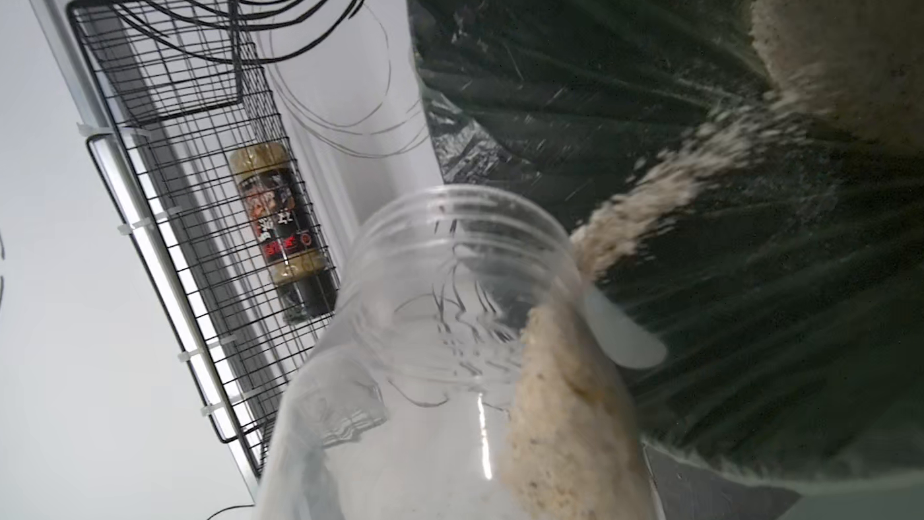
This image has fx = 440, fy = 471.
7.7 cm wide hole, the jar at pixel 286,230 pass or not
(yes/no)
yes
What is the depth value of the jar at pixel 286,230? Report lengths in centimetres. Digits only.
26.9
